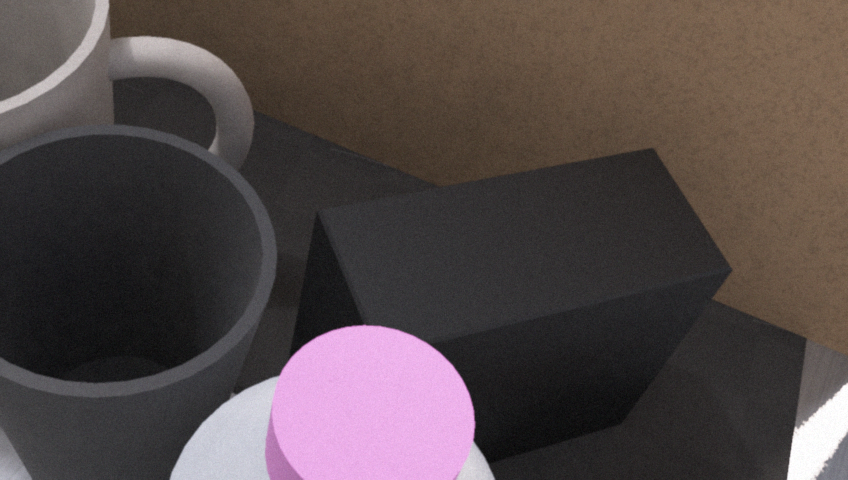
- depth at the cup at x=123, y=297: 27.6 cm
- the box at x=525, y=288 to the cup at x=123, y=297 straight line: 10.8 cm
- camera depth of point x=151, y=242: 26.2 cm
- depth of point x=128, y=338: 28.8 cm
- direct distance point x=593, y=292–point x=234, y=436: 9.6 cm
